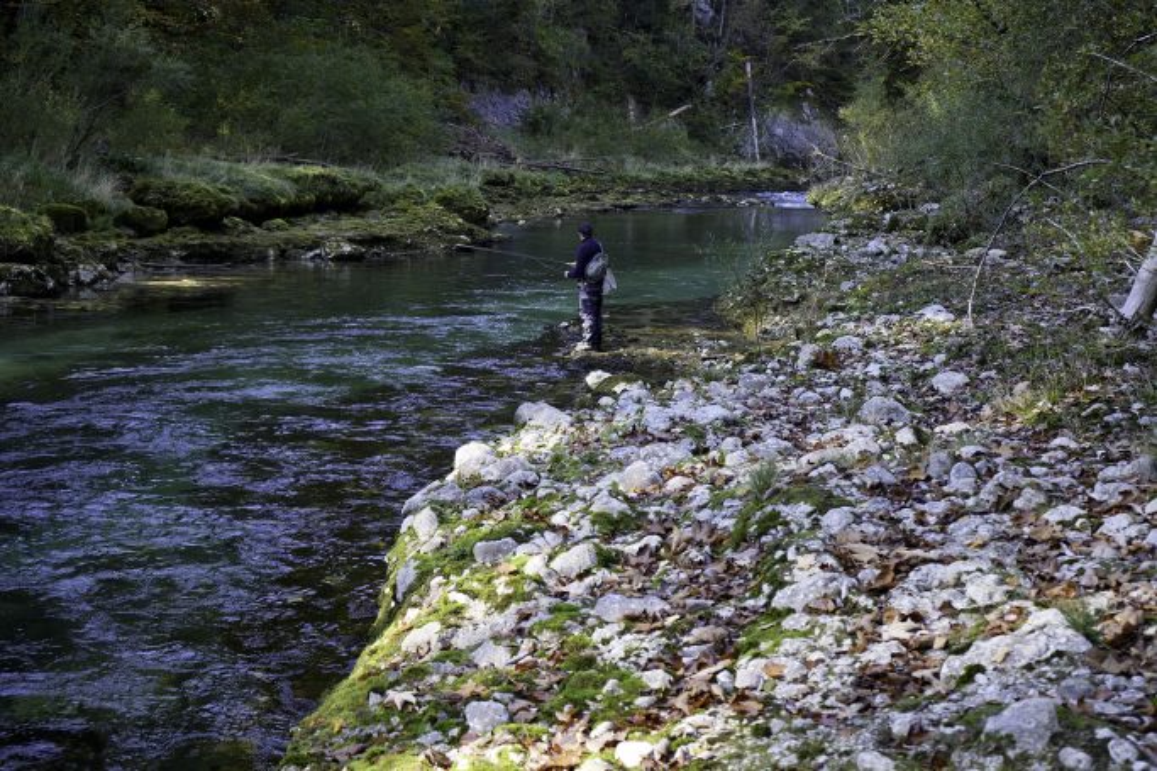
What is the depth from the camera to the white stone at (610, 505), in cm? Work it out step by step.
Edges: (592, 503), (630, 510)
Physical span parallel to the image plane ≈ 23.8 cm
Span in the image = √((630 − 592)² + (510 − 503)²) = 39 px
Focal length ≈ 1030 px
Depth = focal length × physical span / span in the image = 1030 × 23.8 / 39 = 628.6 cm
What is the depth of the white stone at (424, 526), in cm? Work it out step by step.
Edges: (417, 511), (432, 537)
Physical span parallel to the image plane ≈ 19.5 cm
Span in the image = √((432 − 417)² + (537 − 511)²) = 30 px
Depth = focal length × physical span / span in the image = 1030 × 19.5 / 30 = 669.5 cm
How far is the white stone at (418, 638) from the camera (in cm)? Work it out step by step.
Edges: (404, 652), (440, 623)
Physical span parallel to the image plane ≈ 23.2 cm
Span in the image = √((440 − 404)² + (652 − 623)²) = 46 px
Depth = focal length × physical span / span in the image = 1030 × 23.2 / 46 = 519.5 cm
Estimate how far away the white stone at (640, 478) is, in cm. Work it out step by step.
Edges: (620, 490), (654, 467)
Physical span parallel to the image plane ≈ 26.7 cm
Span in the image = √((654 − 620)² + (490 − 467)²) = 41 px
Depth = focal length × physical span / span in the image = 1030 × 26.7 / 41 = 670.8 cm
